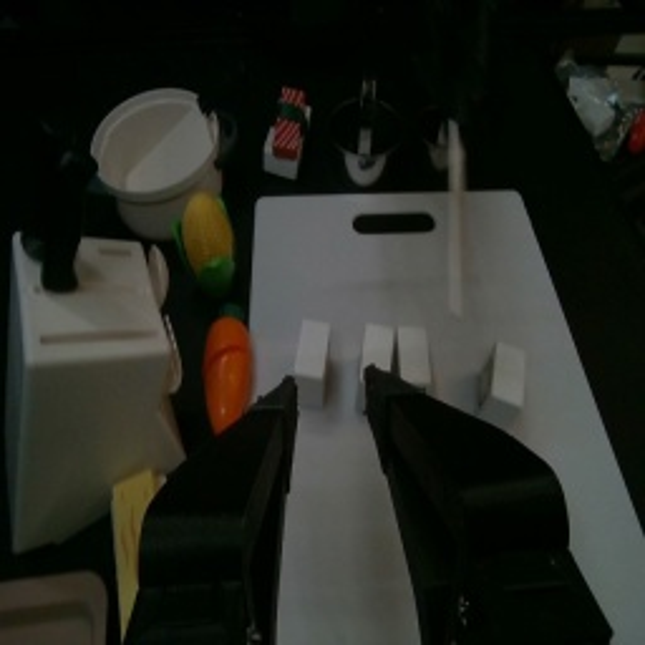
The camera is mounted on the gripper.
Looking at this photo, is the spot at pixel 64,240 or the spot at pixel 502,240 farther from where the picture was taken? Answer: Probably the spot at pixel 502,240.
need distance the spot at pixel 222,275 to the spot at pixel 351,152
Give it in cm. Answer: ~20 cm
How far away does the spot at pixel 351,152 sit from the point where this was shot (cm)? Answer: It's roughly 47 cm from the lens.
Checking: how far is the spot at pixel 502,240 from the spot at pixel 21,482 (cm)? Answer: That's roughly 46 cm.
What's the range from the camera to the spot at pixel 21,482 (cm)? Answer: Depth: 25 cm.
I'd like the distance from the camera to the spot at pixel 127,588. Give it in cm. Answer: Roughly 26 cm.
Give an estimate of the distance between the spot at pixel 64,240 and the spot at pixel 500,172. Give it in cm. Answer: About 47 cm apart.
